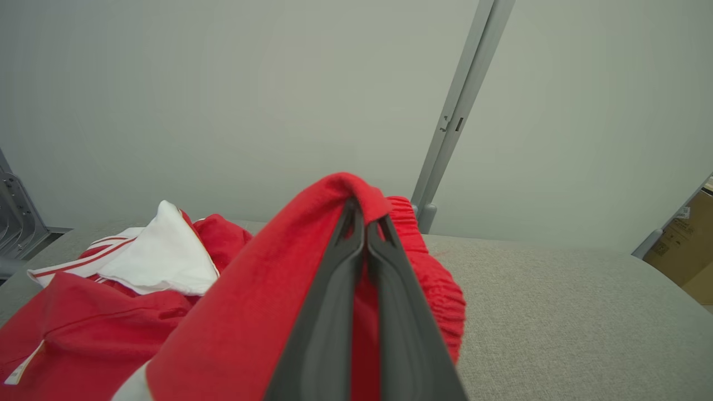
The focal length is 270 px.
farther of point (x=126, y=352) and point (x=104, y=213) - point (x=104, y=213)
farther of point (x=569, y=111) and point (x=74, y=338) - point (x=569, y=111)
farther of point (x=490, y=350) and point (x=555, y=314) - point (x=555, y=314)
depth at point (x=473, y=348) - 11.0 inches
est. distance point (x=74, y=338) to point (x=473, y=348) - 13.4 inches
